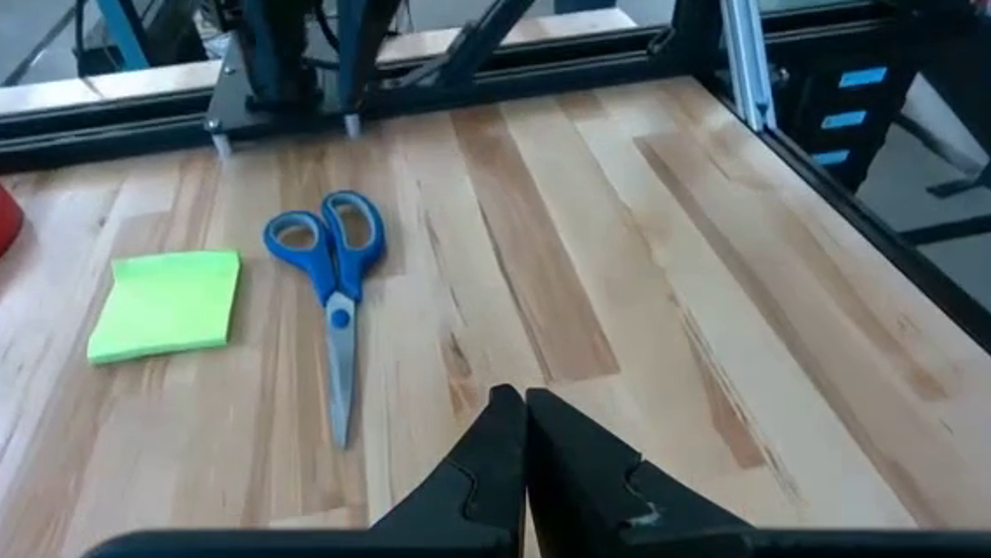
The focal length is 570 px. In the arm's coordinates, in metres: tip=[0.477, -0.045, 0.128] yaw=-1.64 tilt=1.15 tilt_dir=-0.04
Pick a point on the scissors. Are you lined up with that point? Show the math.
Scissors: at (333, 258)
Where the gripper would land if it went straight down: below the image
Error right in the image ≈ -0.113 m
Error up in the image ≈ 0.216 m
Image right, in the arm's axes = (cos(yaw), sin(yaw)) = (cos(-1.64), sin(-1.64)) = (-0.069, -0.998)
Image up, in the arm's axes = (-sin(yaw), cos(yaw)) = (0.998, -0.069)
Move = error right × image right + error up × image up = -0.113 × (-0.069, -0.998) + 0.216 × (0.998, -0.069) = (0.223, 0.098) m
Target = tip + move = (0.477, -0.045) + (0.223, 0.098) = (0.700, 0.053) m
Distance to move = √(0.223² + 0.098²) = 0.244 m
Lined up (within 0.02 m)? 0.244 ≥ 0.02, so no
